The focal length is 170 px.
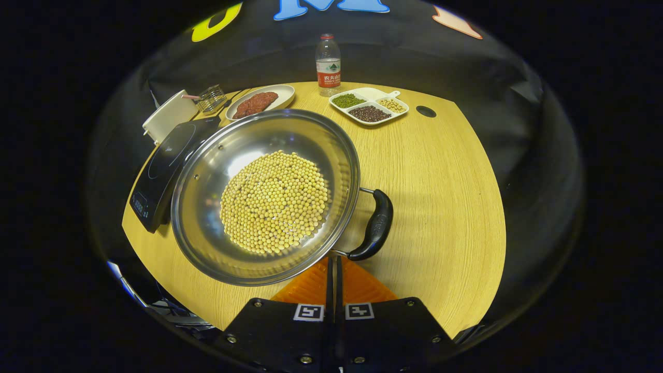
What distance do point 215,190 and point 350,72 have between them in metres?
0.53

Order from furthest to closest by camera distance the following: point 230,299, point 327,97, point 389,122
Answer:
point 327,97
point 389,122
point 230,299

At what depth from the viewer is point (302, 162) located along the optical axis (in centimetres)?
24.1

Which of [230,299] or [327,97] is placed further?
[327,97]

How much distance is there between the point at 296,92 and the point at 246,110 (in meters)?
0.17

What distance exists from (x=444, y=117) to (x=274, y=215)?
0.46 metres

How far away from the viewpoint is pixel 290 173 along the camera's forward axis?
236 millimetres

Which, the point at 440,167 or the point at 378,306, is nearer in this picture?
the point at 378,306

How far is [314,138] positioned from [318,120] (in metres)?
0.03

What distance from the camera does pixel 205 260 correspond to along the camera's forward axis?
0.446 ft

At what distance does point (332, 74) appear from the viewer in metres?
0.32

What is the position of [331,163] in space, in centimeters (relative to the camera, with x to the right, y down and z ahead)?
(-0.2, -3.9, 21.1)

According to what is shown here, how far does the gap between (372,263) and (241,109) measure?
510mm

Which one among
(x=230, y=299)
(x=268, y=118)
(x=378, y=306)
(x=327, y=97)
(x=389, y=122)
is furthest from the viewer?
(x=327, y=97)

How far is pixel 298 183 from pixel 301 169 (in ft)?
0.08

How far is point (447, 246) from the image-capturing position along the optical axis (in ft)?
0.59

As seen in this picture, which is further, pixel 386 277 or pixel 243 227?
pixel 243 227

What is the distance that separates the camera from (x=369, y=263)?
0.601 feet

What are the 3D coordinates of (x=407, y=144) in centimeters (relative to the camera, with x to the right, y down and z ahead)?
(14.2, -9.9, 28.0)

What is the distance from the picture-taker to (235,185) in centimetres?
23.3

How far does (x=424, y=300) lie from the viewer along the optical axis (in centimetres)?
14.5

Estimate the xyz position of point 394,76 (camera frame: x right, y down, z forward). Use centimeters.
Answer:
(19.5, -40.7, 38.2)

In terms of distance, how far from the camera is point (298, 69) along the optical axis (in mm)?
421
